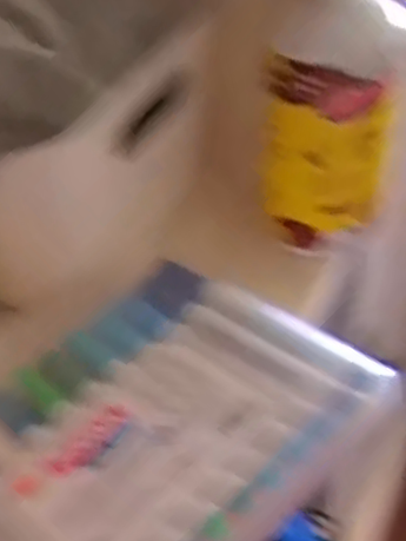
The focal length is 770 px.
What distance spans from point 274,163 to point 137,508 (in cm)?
18.0

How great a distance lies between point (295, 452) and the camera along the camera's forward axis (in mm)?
284

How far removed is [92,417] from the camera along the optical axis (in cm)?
28.7

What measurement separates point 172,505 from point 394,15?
0.229m

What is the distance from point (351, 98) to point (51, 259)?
0.477 feet

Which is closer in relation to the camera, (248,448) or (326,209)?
(248,448)

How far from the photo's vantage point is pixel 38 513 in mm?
256

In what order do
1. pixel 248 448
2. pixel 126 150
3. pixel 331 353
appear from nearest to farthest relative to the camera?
1. pixel 248 448
2. pixel 331 353
3. pixel 126 150

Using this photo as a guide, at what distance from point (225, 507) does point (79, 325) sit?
114mm

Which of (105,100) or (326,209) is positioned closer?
(105,100)

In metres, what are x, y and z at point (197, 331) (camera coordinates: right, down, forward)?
(-0.003, 0.026, 0.321)

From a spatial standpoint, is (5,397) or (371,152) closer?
(5,397)

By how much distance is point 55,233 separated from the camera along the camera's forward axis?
33.1cm

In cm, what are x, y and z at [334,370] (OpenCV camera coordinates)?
(5.2, 4.0, 30.6)

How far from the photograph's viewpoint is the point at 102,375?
0.309 meters

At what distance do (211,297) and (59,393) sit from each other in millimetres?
80

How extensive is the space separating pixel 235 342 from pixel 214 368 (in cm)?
1.7

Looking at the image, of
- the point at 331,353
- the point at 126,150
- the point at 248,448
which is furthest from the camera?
the point at 126,150

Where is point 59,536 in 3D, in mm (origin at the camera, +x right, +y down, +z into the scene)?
(-48, 90, 250)

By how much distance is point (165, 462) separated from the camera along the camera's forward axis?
0.271 m

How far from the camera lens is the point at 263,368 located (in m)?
0.304

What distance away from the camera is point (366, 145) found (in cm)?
35.2

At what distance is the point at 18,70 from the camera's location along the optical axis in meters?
0.313
